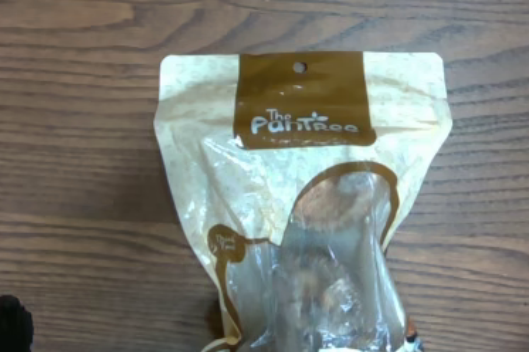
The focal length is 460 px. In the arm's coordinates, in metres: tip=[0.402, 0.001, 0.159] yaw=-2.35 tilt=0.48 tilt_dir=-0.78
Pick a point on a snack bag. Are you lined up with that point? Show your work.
Snack bag: pixel (302, 135)
Where the gripper would land: (271, 233)
Gap right in the picture ≈ 0.015 m
Gap up in the picture ≈ 0.049 m
Picture right, in the arm's axes = (cos(yaw), sin(yaw)) = (cos(-2.35), sin(-2.35)) = (-0.703, -0.711)
Picture up, in the arm's axes = (-sin(yaw), cos(yaw)) = (0.711, -0.703)
Move = gap right · picture right + gap up · picture up = 0.015 · (-0.703, -0.711) + 0.049 · (0.711, -0.703) = (0.024, -0.045) m
Target = tip + move = (0.402, 0.001) + (0.024, -0.045) = (0.426, -0.044) m
Length of the move = √(0.024² + (-0.045)²) = 0.051 m
Lined up (within 0.02 m)? 0.051 ≥ 0.02, so no
